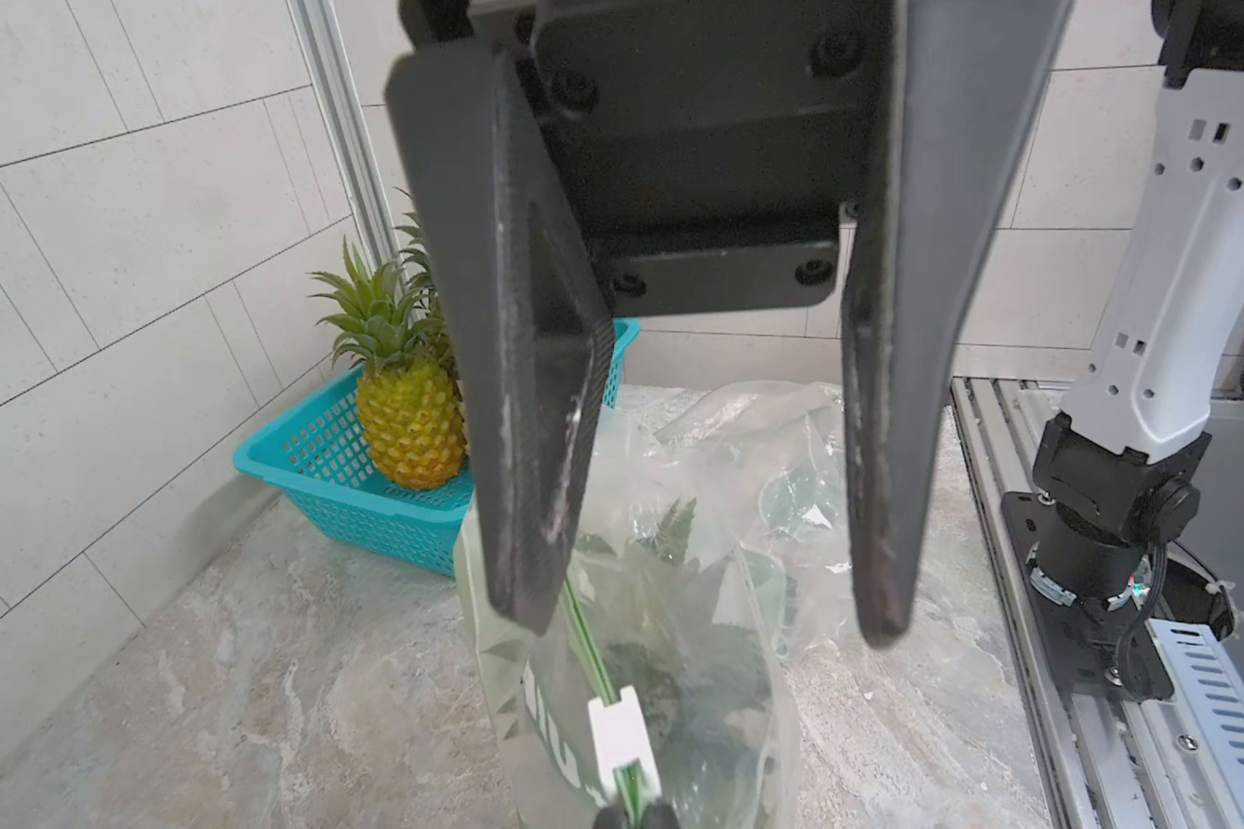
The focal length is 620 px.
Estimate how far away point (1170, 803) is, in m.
0.37
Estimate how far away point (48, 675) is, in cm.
49.0
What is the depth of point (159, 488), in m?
0.56
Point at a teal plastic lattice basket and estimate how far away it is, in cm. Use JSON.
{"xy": [306, 454], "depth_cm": 59.5}
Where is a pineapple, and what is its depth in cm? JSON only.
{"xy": [393, 326], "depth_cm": 55.7}
